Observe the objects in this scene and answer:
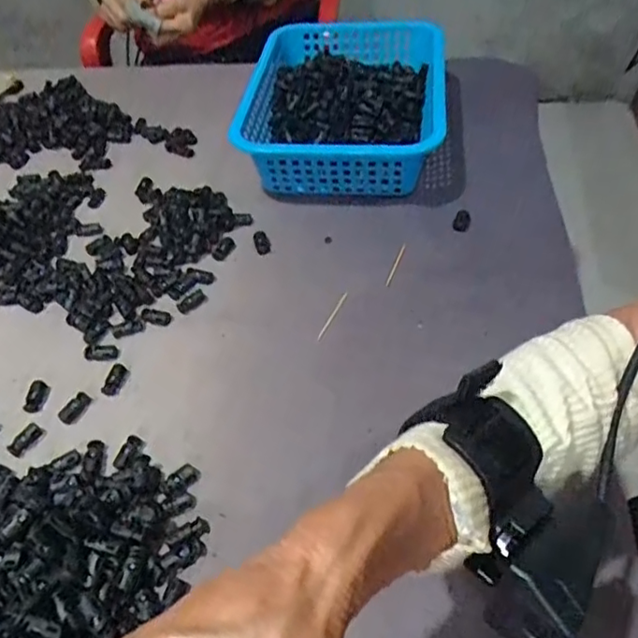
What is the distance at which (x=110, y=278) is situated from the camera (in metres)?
0.592

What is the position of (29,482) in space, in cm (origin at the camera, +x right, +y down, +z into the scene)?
(-21.0, 11.8, 43.6)

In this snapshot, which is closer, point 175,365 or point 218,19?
point 175,365

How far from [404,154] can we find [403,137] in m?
0.096

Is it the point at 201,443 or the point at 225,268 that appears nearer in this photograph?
the point at 201,443

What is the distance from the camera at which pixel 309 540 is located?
192 mm

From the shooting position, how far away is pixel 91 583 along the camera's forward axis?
375mm

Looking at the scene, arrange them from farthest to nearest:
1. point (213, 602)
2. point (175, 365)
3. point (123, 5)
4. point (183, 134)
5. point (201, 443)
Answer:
point (123, 5) > point (183, 134) > point (175, 365) > point (201, 443) > point (213, 602)

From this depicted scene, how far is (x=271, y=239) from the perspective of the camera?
62.0cm

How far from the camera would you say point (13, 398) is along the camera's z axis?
512 mm

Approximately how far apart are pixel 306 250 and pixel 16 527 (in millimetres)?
347

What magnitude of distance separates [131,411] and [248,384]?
0.320 ft

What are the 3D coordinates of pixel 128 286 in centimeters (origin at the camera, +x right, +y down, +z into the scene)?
(-18.5, -3.1, 58.5)

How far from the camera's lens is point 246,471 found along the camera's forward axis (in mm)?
449

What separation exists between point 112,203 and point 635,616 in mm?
614

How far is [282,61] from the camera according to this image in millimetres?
741

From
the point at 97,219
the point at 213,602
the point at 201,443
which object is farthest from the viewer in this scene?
the point at 97,219

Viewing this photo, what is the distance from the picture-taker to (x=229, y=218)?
2.085 ft

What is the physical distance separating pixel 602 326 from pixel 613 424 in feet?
0.163

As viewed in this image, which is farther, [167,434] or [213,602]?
[167,434]

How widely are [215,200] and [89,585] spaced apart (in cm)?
40.6

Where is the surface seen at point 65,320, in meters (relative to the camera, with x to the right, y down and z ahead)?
(-0.237, 0.001, 0.563)

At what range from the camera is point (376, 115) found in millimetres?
683
